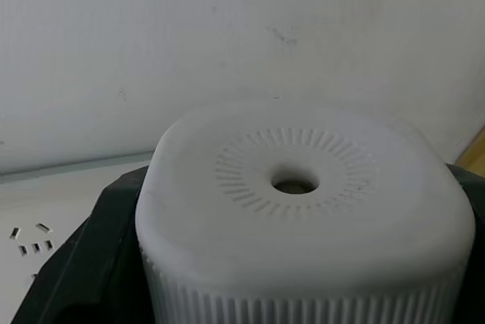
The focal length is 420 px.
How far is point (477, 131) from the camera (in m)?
0.33
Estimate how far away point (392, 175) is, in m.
0.07
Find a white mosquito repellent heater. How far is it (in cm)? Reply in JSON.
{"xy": [305, 230], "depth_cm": 6.3}
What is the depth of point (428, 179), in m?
0.07
